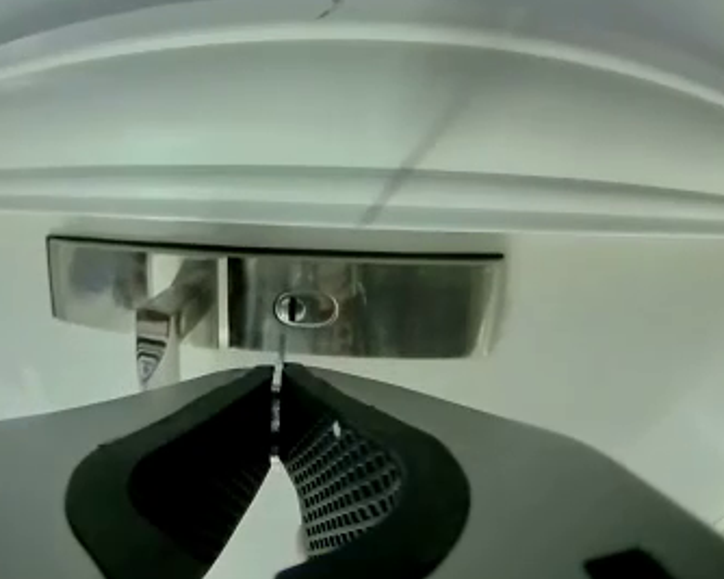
Q: What's the camera's distance to the keyhole seen at (x=302, y=306), in centimeters?
A: Maybe 20.3 cm.
Q: Estimate how far from the lens the plate seen at (x=404, y=304) is. Report lengths in centimeters.
A: 20.8 cm from the camera.
Q: Which is further into the scene, pixel (x=241, y=343) or pixel (x=326, y=460)?
A: The farther one is pixel (x=241, y=343).
Q: What's the 3D distance the plate seen at (x=404, y=304) to the keyhole seen at (x=302, y=306), in centimeters?
A: Around 6.2 cm.
Q: Looking at this photo, what's the depth of pixel (x=497, y=272), in centimeters?
A: It's roughly 21.3 cm from the lens.
Q: What is the direct line distance between pixel (x=495, y=339) and pixel (x=421, y=217), in centimeters?
A: The distance is about 10.6 cm.
Q: Assess if pixel (x=495, y=339) is at a larger distance from the camera than pixel (x=421, y=217). Reply YES or NO.
A: YES
